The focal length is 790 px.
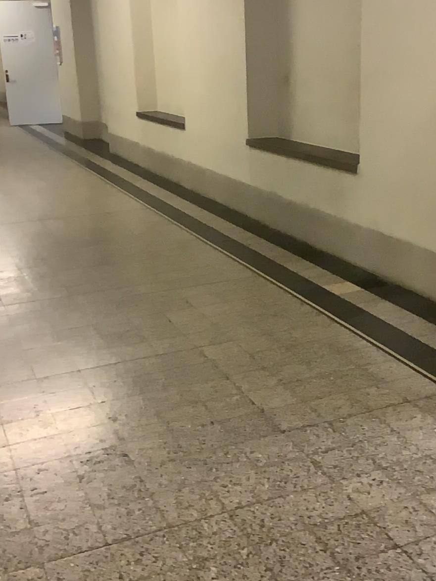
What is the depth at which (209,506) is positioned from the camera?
2674 millimetres

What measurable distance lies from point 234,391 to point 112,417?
56cm

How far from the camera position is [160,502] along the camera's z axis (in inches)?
107

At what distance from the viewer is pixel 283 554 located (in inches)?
94.8

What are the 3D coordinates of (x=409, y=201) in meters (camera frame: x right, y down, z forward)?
(1.14, -0.53, 4.64)

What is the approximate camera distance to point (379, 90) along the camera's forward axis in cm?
480

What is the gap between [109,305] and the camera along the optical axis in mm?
4609

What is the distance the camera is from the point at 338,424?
318 centimetres

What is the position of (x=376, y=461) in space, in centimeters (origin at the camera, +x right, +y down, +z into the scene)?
(58, 63, 289)

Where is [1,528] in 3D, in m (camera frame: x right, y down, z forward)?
(-0.69, 0.76, 2.59)

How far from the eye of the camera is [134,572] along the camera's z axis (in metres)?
2.36

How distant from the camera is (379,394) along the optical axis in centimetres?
341

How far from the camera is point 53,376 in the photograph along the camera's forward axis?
3.74m
